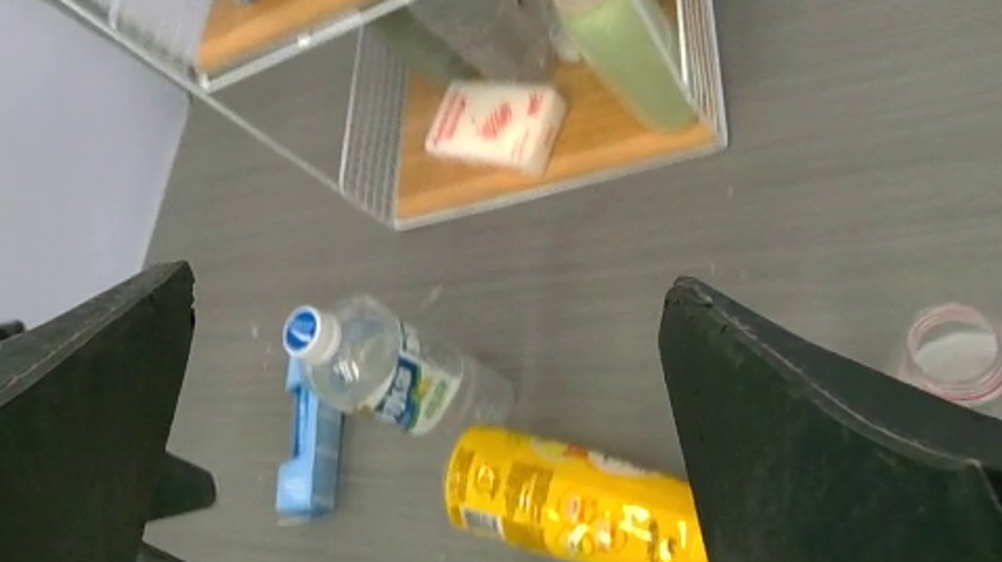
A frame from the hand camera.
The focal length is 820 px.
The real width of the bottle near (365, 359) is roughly 5 cm.
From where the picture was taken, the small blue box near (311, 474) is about 64 cm away.
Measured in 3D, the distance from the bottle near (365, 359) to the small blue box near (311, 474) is 21 cm.
